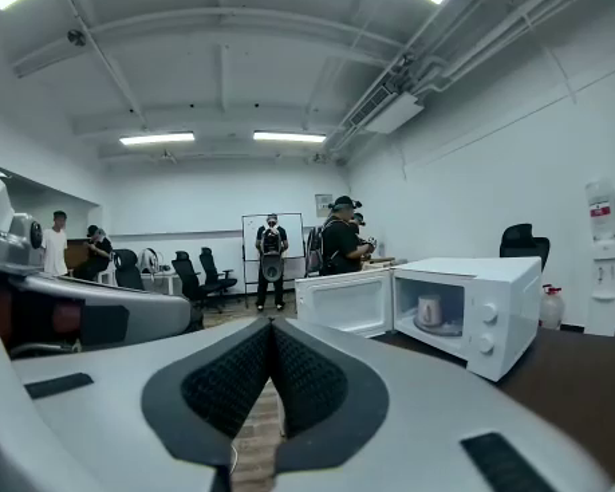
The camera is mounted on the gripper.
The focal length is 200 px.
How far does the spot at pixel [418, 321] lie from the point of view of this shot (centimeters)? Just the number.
67.4
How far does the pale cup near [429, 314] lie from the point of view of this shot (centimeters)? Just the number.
64.2
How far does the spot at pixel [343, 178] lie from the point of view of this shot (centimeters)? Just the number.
490.1
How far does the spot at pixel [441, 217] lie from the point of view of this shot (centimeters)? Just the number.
272.5
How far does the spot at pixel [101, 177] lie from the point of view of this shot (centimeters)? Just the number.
268.3
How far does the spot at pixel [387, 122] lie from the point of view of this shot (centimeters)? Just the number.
282.0
